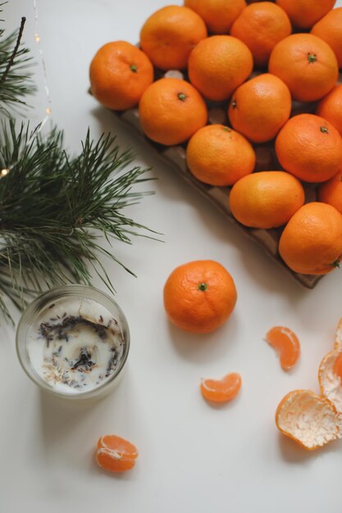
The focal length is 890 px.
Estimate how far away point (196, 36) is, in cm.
70.7
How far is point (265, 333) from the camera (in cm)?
72.3
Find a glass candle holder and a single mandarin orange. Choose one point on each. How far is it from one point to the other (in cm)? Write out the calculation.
Glass candle holder: pixel (74, 342), depth ~ 66.8 cm
Single mandarin orange: pixel (266, 199), depth ~ 67.7 cm
Offset across the image ~ 18.1 cm
Depth offset = 67.7 - 66.8 = 0.9 cm
Distance = sqrt(offset across the image**2 + depth offset**2) = sqrt(18.1**2 + 0.9**2) = 18.1 cm
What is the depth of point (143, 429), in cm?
70.5
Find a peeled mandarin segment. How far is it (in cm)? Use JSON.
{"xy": [285, 345], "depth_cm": 71.6}
